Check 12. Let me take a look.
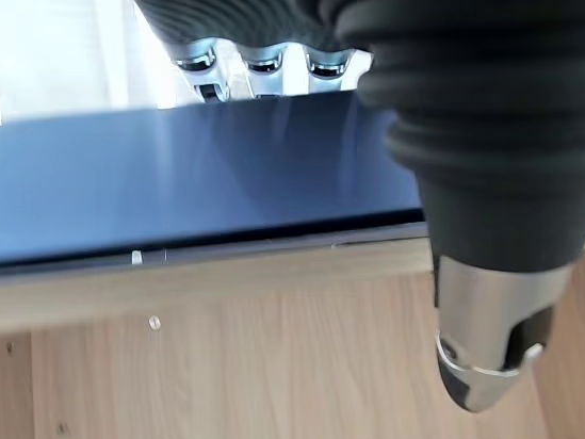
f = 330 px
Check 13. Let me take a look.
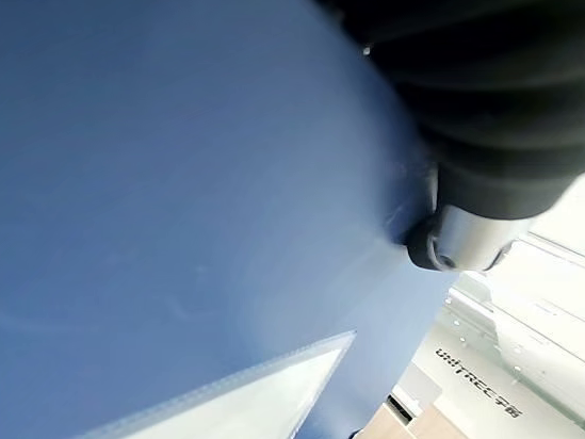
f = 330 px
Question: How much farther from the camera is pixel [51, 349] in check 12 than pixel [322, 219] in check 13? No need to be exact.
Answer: 24 cm.

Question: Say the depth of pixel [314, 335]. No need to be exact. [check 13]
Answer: 10 cm.

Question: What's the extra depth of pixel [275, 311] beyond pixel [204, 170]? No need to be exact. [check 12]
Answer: 25 cm.

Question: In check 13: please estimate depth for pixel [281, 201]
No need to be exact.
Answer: 7 cm.

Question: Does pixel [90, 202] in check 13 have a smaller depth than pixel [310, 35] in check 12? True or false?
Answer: True.

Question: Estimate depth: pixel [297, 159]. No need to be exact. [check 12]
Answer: 11 cm.

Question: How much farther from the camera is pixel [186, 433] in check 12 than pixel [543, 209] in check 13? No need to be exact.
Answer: 25 cm.

